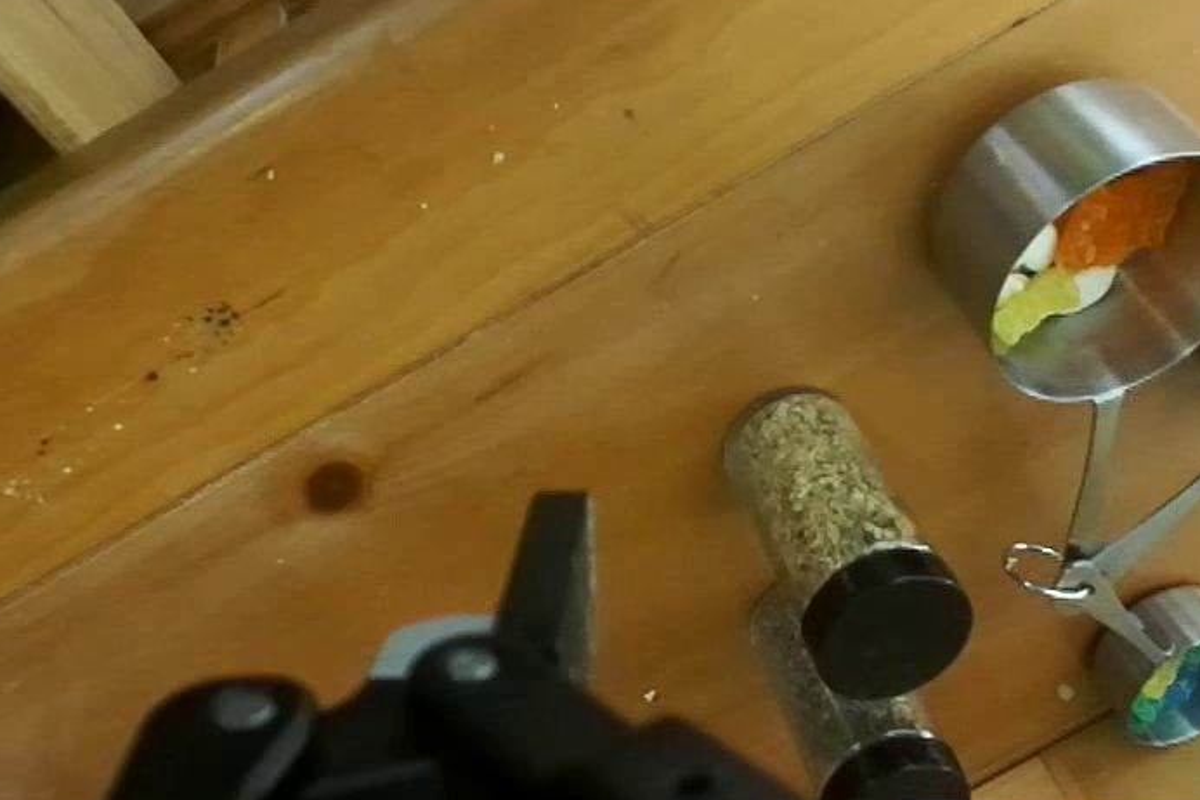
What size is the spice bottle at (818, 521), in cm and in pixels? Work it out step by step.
Actual size: about 9.6 cm
Endpoints: (746, 411), (924, 683)
Size in pixels = sqrt((924 - 746)^2 + (683 - 411)^2) = 325 px
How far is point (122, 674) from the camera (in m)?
0.386
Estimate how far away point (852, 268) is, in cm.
37.4
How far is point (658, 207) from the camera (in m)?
0.346
